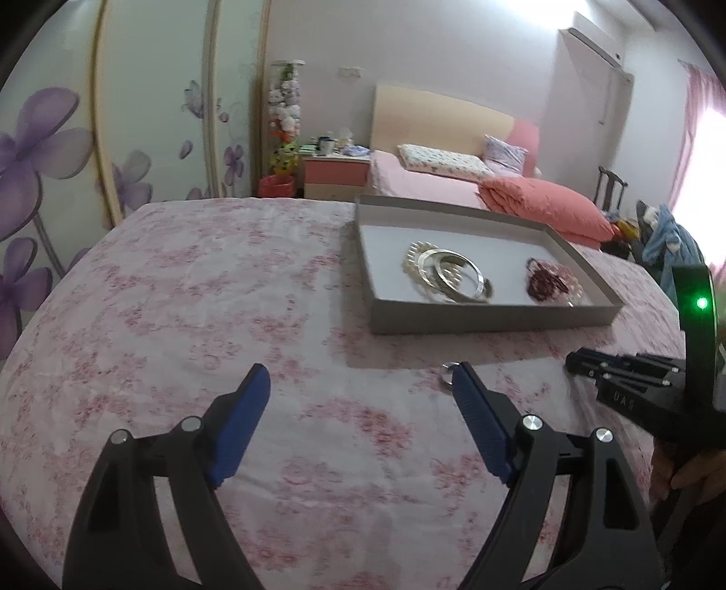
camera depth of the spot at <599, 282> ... 10.9 inches.
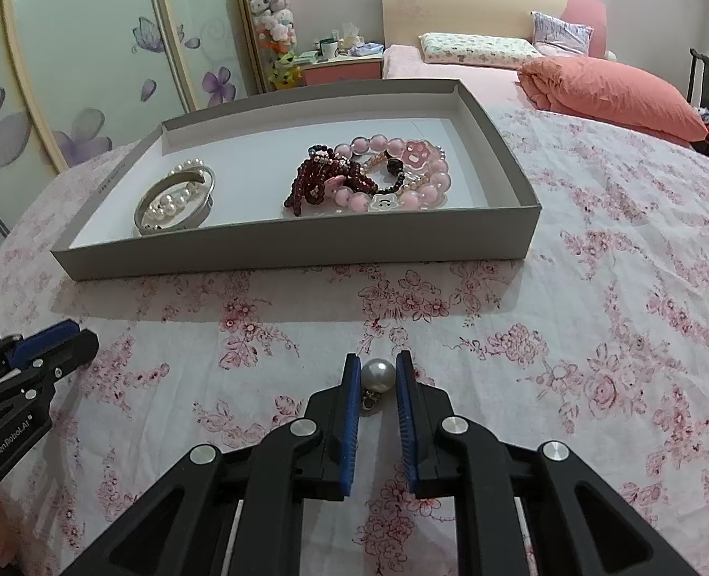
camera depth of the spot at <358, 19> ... 60.7 inches.
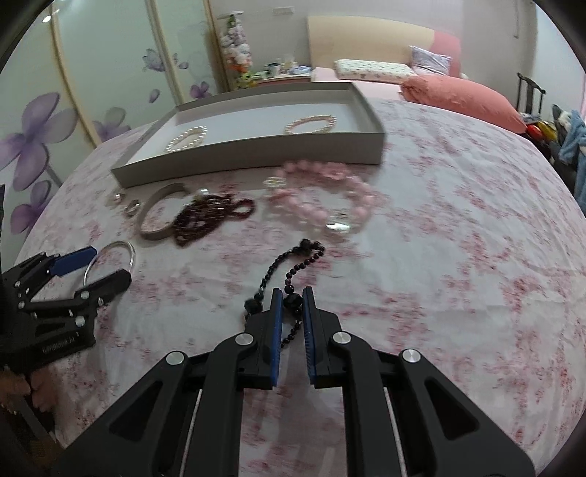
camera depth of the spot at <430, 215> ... 6.1 inches.
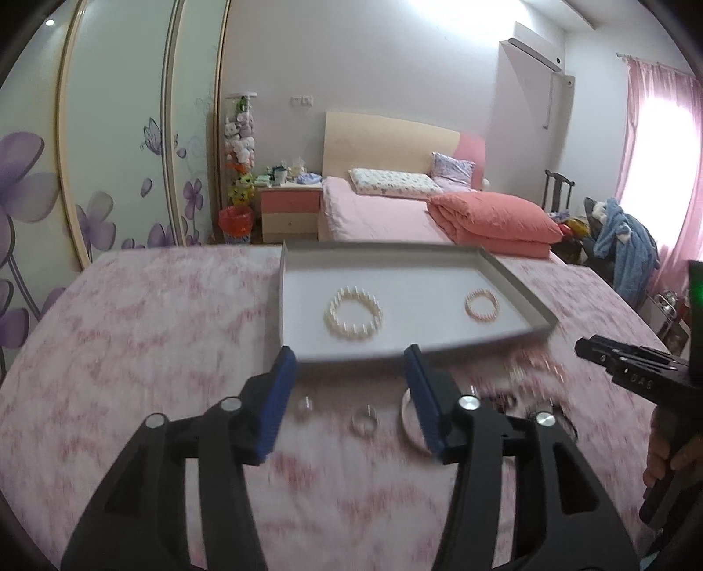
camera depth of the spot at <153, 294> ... 11.3 inches.
